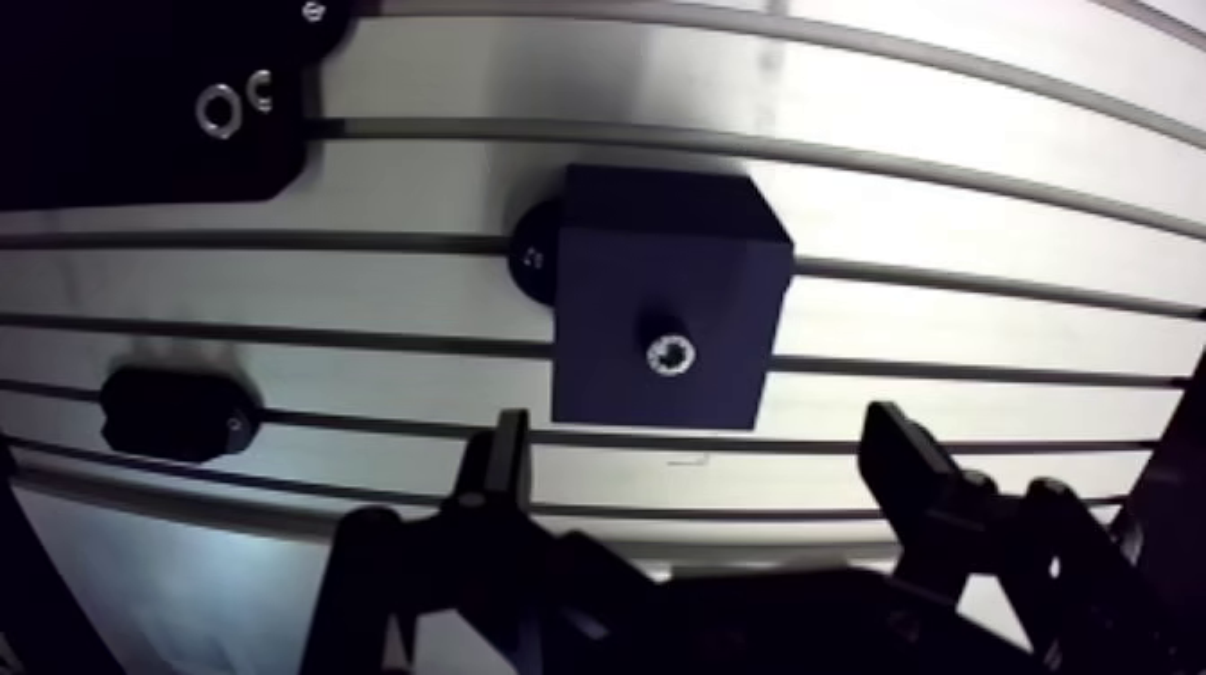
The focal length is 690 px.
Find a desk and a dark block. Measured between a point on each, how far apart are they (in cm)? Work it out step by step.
Desk: pixel (1005, 218), depth ≈ 27.0 cm
Dark block: pixel (620, 236), depth ≈ 20.8 cm
Offset across the image ≈ 18.7 cm
Depth offset = 27.0 - 20.8 = 6.2 cm
Straight-line distance = sqrt(offset across the image^2 + depth offset^2) = sqrt(18.7^2 + 6.2^2) = 19.7 cm
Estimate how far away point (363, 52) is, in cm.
24.3
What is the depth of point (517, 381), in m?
0.322
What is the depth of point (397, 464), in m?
0.351
